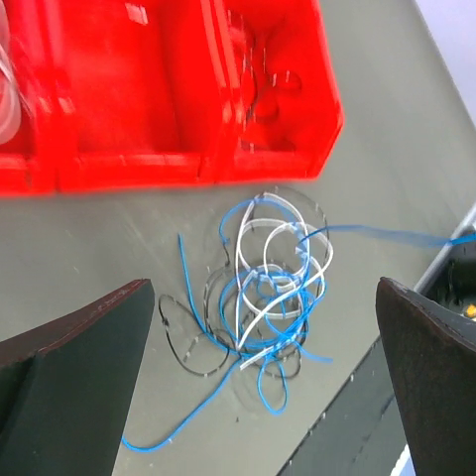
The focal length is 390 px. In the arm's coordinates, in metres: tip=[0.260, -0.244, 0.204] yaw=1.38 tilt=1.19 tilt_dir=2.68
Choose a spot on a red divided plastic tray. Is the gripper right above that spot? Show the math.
Red divided plastic tray: at (149, 93)
Going straight down, the gripper lands at: (133, 311)
Error right in the picture ≈ -0.003 m
Error up in the picture ≈ 0.187 m
Picture right, in the arm's axes = (cos(yaw), sin(yaw)) = (cos(1.38), sin(1.38)) = (0.190, 0.982)
Picture up, in the arm's axes = (-sin(yaw), cos(yaw)) = (-0.982, 0.190)
Move = error right × picture right + error up × picture up = -0.003 × (0.190, 0.982) + 0.187 × (-0.982, 0.190) = (-0.184, 0.033) m
New position = tip + move = (0.260, -0.244) + (-0.184, 0.033) = (0.076, -0.211) m
Length of the move = √((-0.184)² + 0.033²) = 0.187 m
Lined up (within 0.02 m)? 0.187 ≥ 0.02, so no
